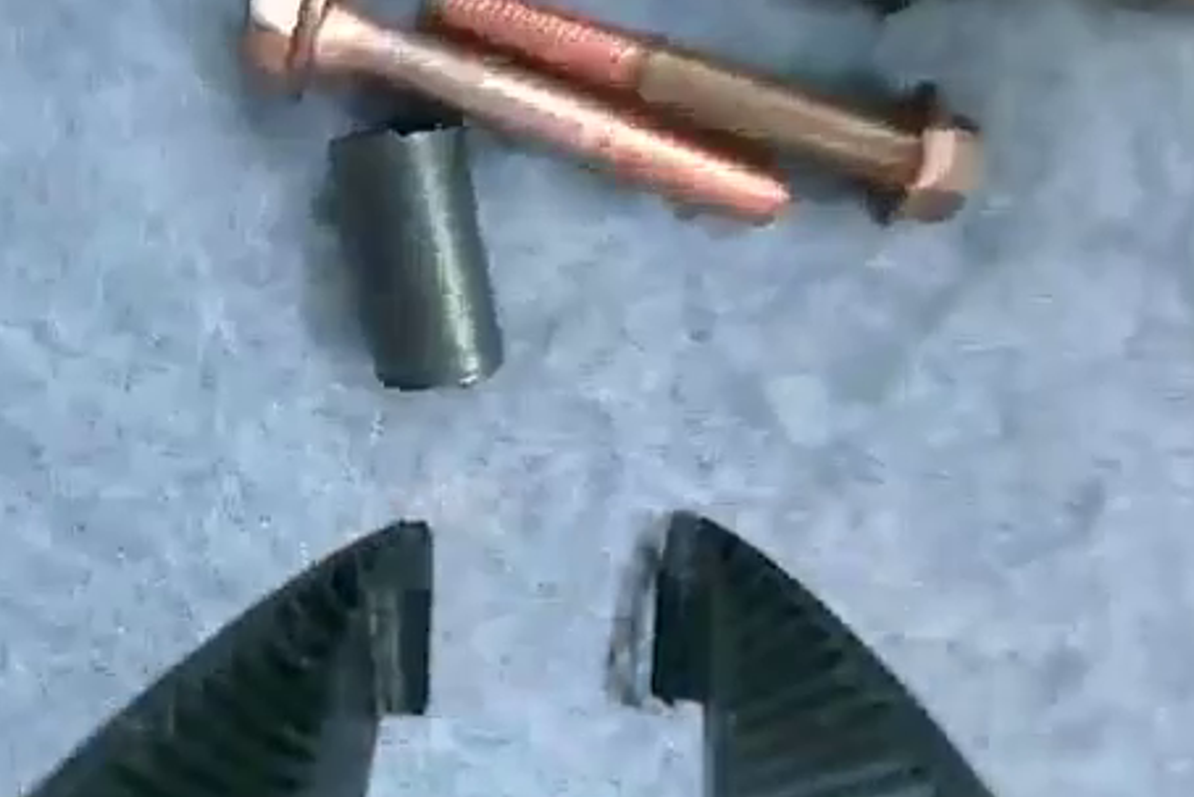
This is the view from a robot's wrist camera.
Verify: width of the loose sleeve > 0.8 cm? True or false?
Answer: true
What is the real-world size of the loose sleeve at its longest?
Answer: Approximately 3.9 cm.
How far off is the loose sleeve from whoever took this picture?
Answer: 16.8 cm, roughly.
